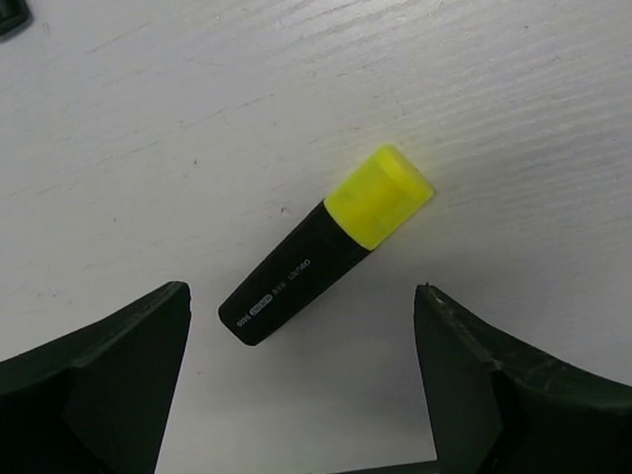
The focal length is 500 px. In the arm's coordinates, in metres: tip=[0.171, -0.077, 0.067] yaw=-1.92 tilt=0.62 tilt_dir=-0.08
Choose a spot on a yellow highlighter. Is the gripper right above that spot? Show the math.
Yellow highlighter: at (327, 247)
Where the gripper would land: (326, 249)
Error right in the picture ≈ 0.000 m
Error up in the picture ≈ 0.001 m
Picture right, in the arm's axes = (cos(yaw), sin(yaw)) = (cos(-1.92), sin(-1.92)) = (-0.342, -0.940)
Picture up, in the arm's axes = (-sin(yaw), cos(yaw)) = (0.940, -0.342)
Move = error right × picture right + error up × picture up = 0.000 × (-0.342, -0.940) + 0.001 × (0.940, -0.342) = (0.001, 0.000) m
New position = tip + move = (0.171, -0.077) + (0.001, 0.000) = (0.172, -0.077) m
Distance to move = √(0.001² + 0.000²) = 0.001 m
Lined up (within 0.02 m)? 0.001 < 0.02, so yes
